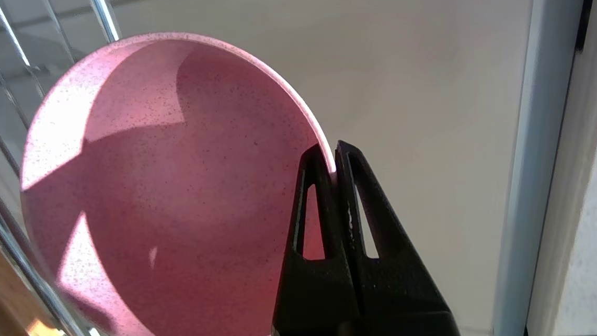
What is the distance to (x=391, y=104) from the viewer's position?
230 millimetres

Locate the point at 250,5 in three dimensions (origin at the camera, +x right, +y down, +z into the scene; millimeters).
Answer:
(-33, -112, 235)

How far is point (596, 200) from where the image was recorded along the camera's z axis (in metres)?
0.194

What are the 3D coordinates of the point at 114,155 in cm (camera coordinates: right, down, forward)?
(-9.1, -0.6, 16.9)

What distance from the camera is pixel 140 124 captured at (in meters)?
0.166

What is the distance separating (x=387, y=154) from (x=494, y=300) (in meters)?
0.154

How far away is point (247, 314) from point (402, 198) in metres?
0.156

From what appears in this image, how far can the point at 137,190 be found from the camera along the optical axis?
0.175 m

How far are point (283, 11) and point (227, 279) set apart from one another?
17.3cm

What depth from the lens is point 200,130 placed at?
0.551ft

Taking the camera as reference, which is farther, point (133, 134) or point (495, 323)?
point (495, 323)

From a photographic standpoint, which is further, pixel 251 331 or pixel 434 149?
pixel 434 149

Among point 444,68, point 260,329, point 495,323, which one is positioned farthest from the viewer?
point 495,323

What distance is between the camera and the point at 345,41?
222mm

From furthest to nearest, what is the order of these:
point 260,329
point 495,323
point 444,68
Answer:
point 495,323 → point 444,68 → point 260,329

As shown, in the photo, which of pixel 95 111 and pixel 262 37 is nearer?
pixel 95 111

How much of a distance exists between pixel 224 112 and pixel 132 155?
0.174 feet

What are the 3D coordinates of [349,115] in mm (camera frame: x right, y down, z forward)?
(36, -38, 245)

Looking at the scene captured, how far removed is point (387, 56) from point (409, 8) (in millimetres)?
30

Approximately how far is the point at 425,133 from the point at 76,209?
8.16 inches

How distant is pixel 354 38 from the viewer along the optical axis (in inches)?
8.62

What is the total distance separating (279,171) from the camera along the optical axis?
164 mm

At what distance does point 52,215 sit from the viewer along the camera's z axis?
15.0cm
